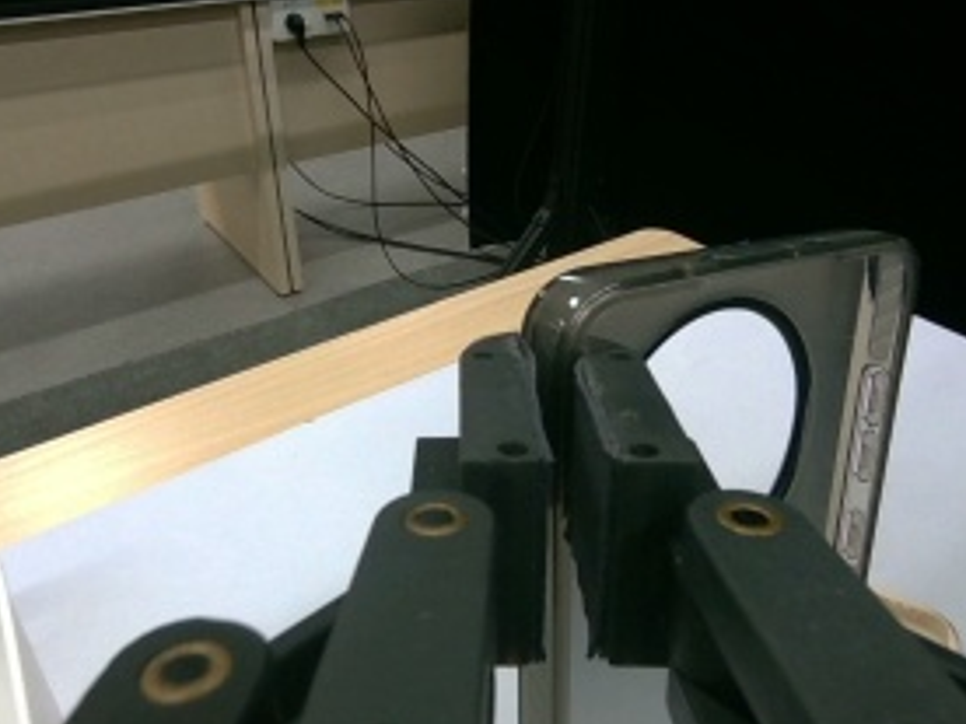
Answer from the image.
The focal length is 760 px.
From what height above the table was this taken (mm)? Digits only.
280
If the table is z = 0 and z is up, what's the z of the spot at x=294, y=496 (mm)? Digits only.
0
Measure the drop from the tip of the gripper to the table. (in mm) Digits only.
211
